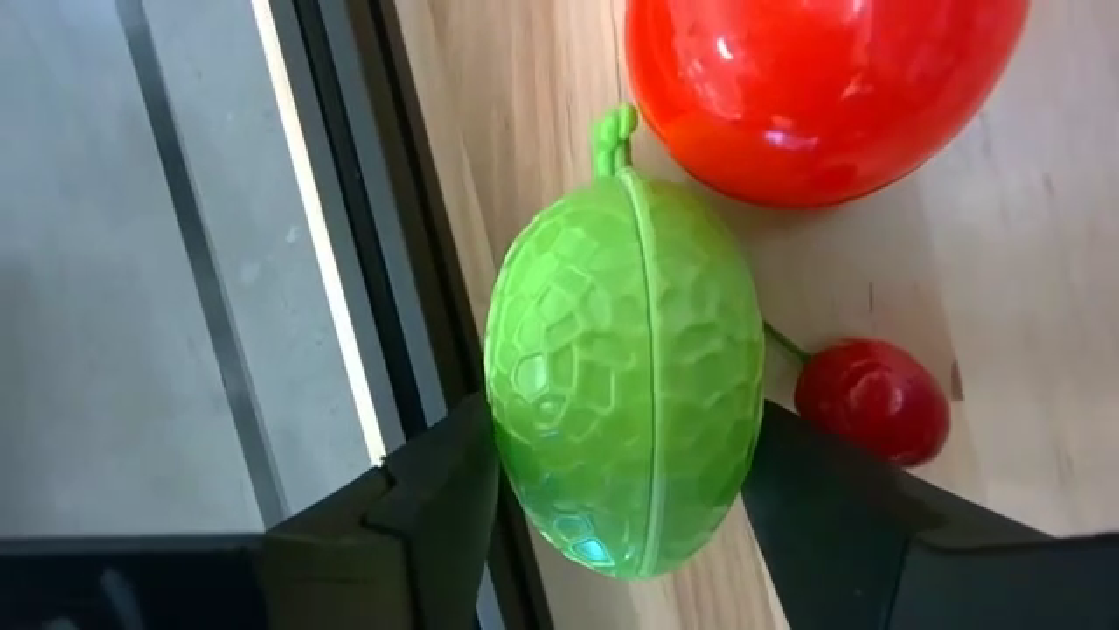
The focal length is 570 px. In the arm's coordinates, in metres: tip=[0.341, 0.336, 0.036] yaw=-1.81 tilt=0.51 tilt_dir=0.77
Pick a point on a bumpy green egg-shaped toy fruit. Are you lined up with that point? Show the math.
Bumpy green egg-shaped toy fruit: at (623, 326)
Going straight down, the gripper lands at: (616, 419)
Gap right in the picture ≈ 0.012 m
Gap up in the picture ≈ 0.020 m
Picture right, in the arm's axes = (cos(yaw), sin(yaw)) = (cos(-1.81), sin(-1.81)) = (-0.237, -0.972)
Picture up, in the arm's axes = (-sin(yaw), cos(yaw)) = (0.972, -0.237)
Move = gap right × picture right + gap up × picture up = 0.012 × (-0.237, -0.972) + 0.020 × (0.972, -0.237) = (0.017, -0.016) m
Target = tip + move = (0.341, 0.336) + (0.017, -0.016) = (0.358, 0.320) m
Distance to move = √(0.017² + (-0.016)²) = 0.023 m
Lined up (within 0.02 m)? 0.023 ≥ 0.02, so no
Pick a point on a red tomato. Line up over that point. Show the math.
Red tomato: at (806, 95)
Going straight down, the gripper lands at: (616, 419)
Gap right in the picture ≈ 0.034 m
Gap up in the picture ≈ 0.050 m
Picture right, in the arm's axes = (cos(yaw), sin(yaw)) = (cos(-1.81), sin(-1.81)) = (-0.237, -0.972)
Picture up, in the arm's axes = (-sin(yaw), cos(yaw)) = (0.972, -0.237)
Move = gap right × picture right + gap up × picture up = 0.034 × (-0.237, -0.972) + 0.050 × (0.972, -0.237) = (0.041, -0.045) m
Target = tip + move = (0.341, 0.336) + (0.041, -0.045) = (0.382, 0.291) m
Distance to move = √(0.041² + (-0.045)²) = 0.061 m
Lined up already (within 0.02 m)? 0.061 ≥ 0.02, so no
